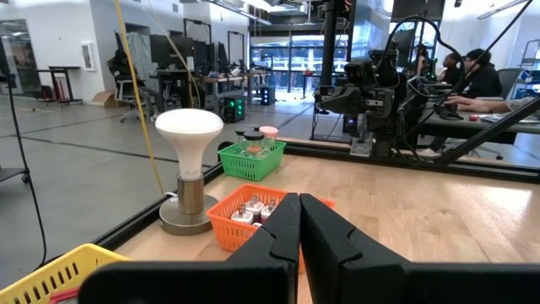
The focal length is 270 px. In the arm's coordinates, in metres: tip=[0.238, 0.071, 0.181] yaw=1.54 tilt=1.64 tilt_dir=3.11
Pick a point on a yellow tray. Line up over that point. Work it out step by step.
Yellow tray: pixel (61, 275)
Where the gripper would land: below the image
Offset right in the image ≈ -0.223 m
Offset up in the image ≈ 0.127 m
Image right, in the arm's axes = (cos(yaw), sin(yaw)) = (cos(1.54), sin(1.54)) = (0.031, 1.000)
Image up, in the arm's axes = (-sin(yaw), cos(yaw)) = (-1.000, 0.031)
Move = offset right * image right + offset up * image up = -0.223 * (0.031, 1.000) + 0.127 * (-1.000, 0.031) = (-0.134, -0.219) m
Goal = tip + move = (0.238, 0.071) + (-0.134, -0.219) = (0.104, -0.148) m
Length of the move = sqrt((-0.134)^2 + (-0.219)^2) = 0.257 m
Already lined up (within 0.02 m)? 0.257 >= 0.02, so no
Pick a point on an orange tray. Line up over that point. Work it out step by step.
Orange tray: pixel (233, 232)
Where the gripper would land: below the image
Offset right in the image ≈ -0.060 m
Offset up in the image ≈ 0.204 m
Image right, in the arm's axes = (cos(yaw), sin(yaw)) = (cos(1.54), sin(1.54)) = (0.031, 1.000)
Image up, in the arm's axes = (-sin(yaw), cos(yaw)) = (-1.000, 0.031)
Move = offset right * image right + offset up * image up = -0.060 * (0.031, 1.000) + 0.204 * (-1.000, 0.031) = (-0.206, -0.054) m
Goal = tip + move = (0.238, 0.071) + (-0.206, -0.054) = (0.032, 0.017) m
Length of the move = sqrt((-0.206)^2 + (-0.054)^2) = 0.213 m
Already lined up (within 0.02 m)? 0.213 >= 0.02, so no
